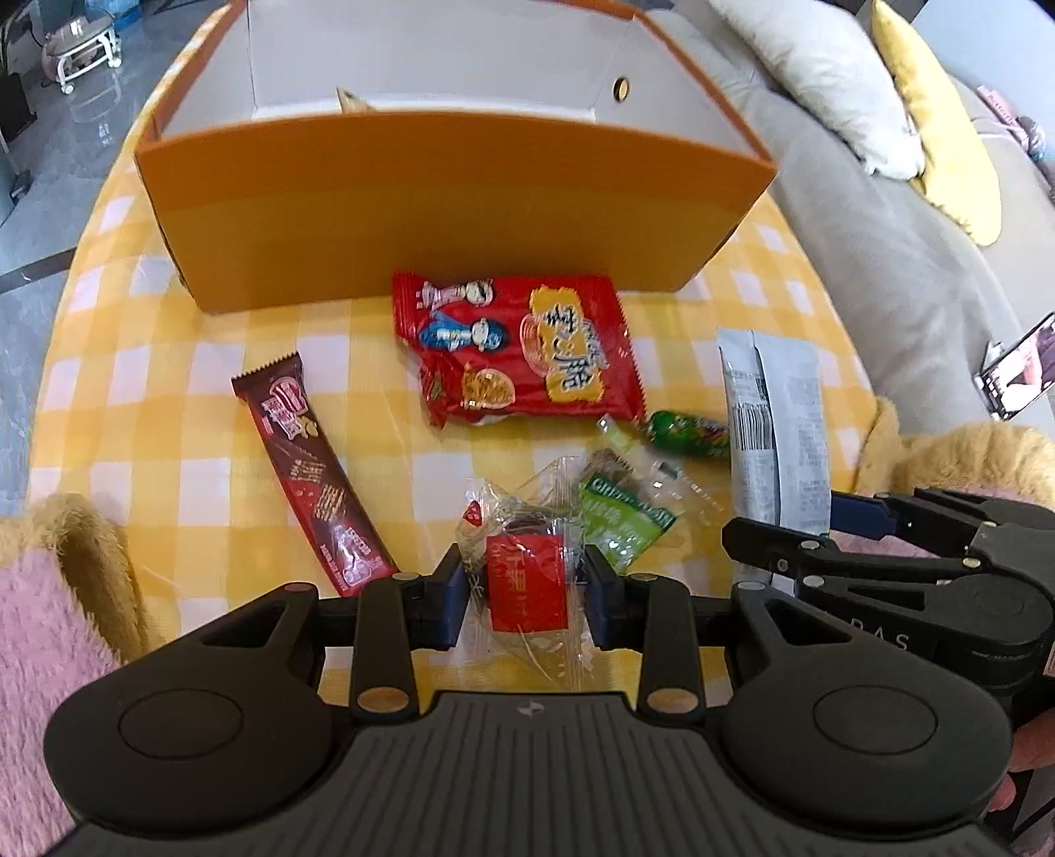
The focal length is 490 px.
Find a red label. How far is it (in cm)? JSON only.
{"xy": [525, 581], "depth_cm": 12.6}
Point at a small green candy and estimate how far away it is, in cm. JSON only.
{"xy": [689, 432], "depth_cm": 24.2}
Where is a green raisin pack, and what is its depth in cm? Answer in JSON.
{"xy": [623, 511], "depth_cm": 19.9}
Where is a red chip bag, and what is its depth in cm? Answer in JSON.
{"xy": [520, 350], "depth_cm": 22.7}
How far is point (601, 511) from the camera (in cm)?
20.0
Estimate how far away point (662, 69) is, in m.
0.26
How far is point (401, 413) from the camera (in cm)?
22.6
